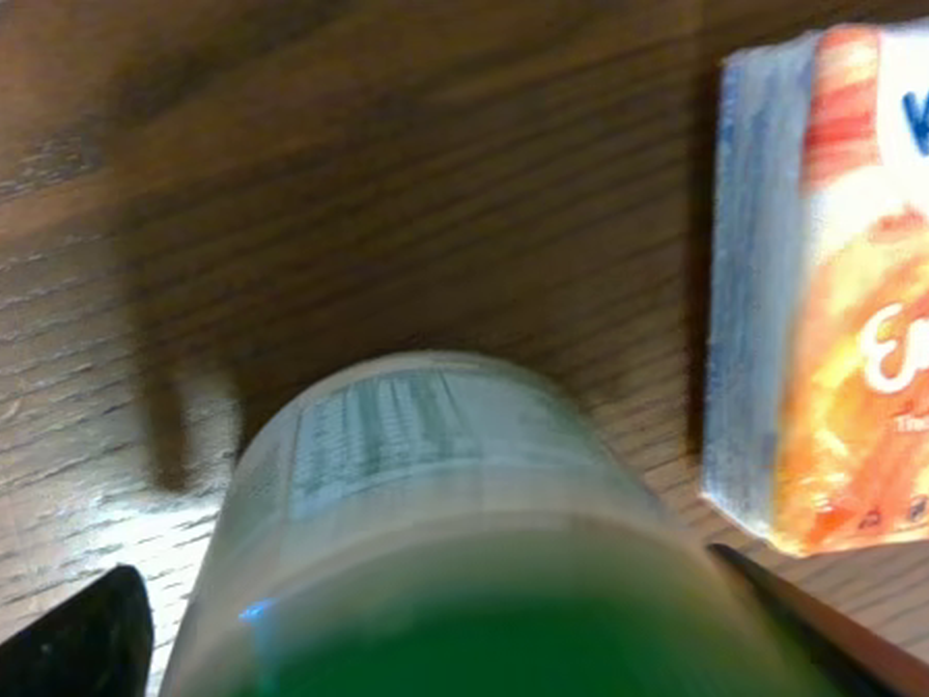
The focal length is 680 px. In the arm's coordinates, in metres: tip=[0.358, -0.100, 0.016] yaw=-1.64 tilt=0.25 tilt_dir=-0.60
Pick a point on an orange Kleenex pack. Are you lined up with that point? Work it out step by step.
Orange Kleenex pack: at (890, 426)
Going straight down, the gripper lands at: (388, 534)
Error right in the picture ~ 0.067 m
Error up in the picture ~ 0.028 m
Picture right, in the arm's axes = (cos(yaw), sin(yaw)) = (cos(-1.64), sin(-1.64)) = (-0.069, -0.998)
Picture up, in the arm's axes = (-sin(yaw), cos(yaw)) = (0.998, -0.069)
Move = error right * picture right + error up * picture up = 0.067 * (-0.069, -0.998) + 0.028 * (0.998, -0.069) = (0.023, -0.069) m
New position = tip + move = (0.358, -0.100) + (0.023, -0.069) = (0.381, -0.169) m
Distance to move = sqrt(0.023**2 + (-0.069)**2) = 0.073 m
Lined up (within 0.02 m)? 0.073 >= 0.02, so no
